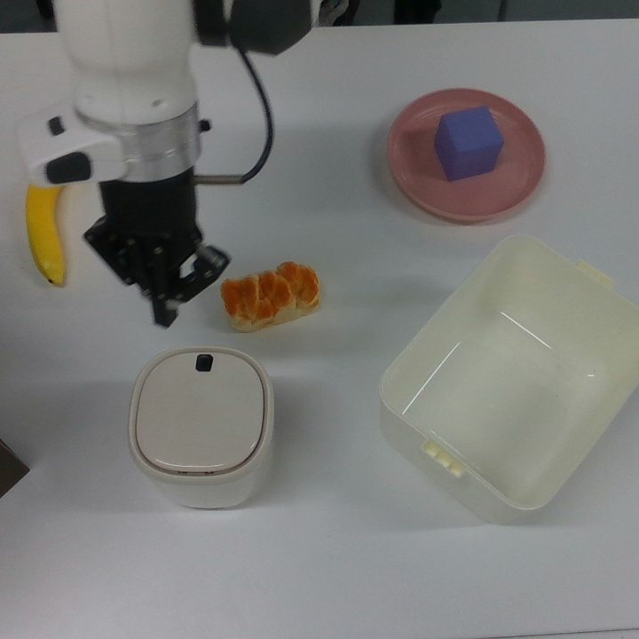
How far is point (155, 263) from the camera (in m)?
0.65
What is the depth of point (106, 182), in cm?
58.1
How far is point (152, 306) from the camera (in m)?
0.70
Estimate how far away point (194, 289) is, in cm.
65.8
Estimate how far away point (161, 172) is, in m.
0.56
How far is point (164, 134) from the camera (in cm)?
54.1
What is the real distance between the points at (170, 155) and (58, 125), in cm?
8.0
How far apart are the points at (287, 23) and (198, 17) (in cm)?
6.3
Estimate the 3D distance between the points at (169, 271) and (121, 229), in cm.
6.6
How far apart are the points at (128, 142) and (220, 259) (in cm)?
14.0
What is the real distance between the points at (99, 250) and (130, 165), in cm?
14.3
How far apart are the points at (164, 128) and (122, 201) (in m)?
0.08
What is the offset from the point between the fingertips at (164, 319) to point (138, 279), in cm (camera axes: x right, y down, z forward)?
-1.4, -3.5, -4.5
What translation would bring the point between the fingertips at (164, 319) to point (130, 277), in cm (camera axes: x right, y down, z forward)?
-2.1, -3.7, -4.1
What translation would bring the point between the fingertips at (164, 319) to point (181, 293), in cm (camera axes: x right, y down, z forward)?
2.5, -2.3, -5.5
